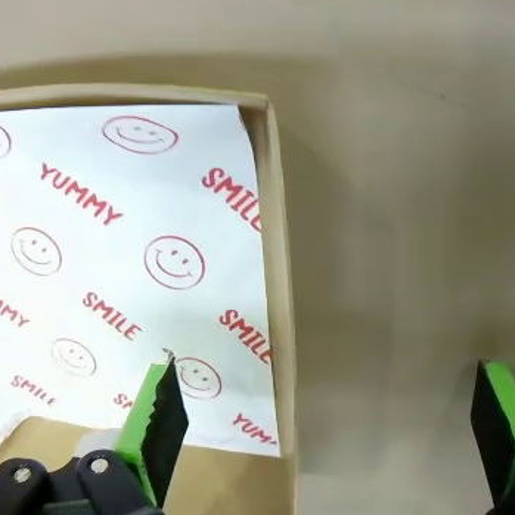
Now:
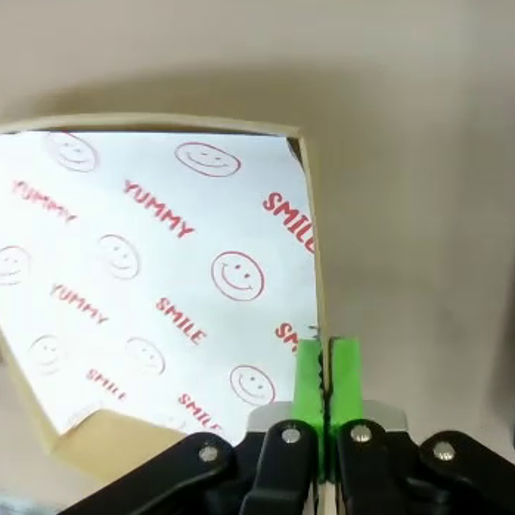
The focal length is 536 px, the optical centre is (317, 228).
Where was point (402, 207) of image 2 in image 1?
[376, 226]
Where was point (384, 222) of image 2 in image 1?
[349, 247]
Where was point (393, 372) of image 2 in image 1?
[369, 444]
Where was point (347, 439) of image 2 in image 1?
on the gripper
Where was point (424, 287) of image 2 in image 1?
[412, 340]
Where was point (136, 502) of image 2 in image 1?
on the gripper
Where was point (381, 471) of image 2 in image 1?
on the gripper
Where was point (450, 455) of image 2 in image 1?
on the gripper
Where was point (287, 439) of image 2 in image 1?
on the gripper
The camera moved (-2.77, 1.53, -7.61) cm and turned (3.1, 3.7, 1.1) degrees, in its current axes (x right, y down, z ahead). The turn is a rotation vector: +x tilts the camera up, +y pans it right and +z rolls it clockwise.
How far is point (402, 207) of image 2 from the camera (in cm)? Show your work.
In image 1: (376, 226)
Lens distortion: small
Without the rotation = (376, 226) rotated by (-3.1, -3.7, -1.1) degrees = (341, 254)
Shift in x = 341 − 402 = -61 px
Pixels from centre = 341 − 317 = 24 px
Depth = (focal length × move right − pixels from centre × move ahead) / shift = (536 × (-2.77) − 24 × (-7.61)) / (-61) = (-1484.72 − (-182.64)) / (-61) = -1302.08 / (-61) = 21.3 cm
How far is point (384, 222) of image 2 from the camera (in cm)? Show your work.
In image 1: (349, 247)
Lens distortion: small
Without the rotation = (349, 247) rotated by (-3.1, -3.7, -1.1) degrees = (315, 276)
Shift in x = 315 − 384 = -69 px
Pixels from centre = 315 − 317 = -2 px
Depth = (focal length × move right − pixels from centre × move ahead) / shift = (536 × (-2.77) − (-2) × (-7.61)) / (-69) = (-1484.72 − 15.22) / (-69) = -1499.94 / (-69) = 21.7 cm
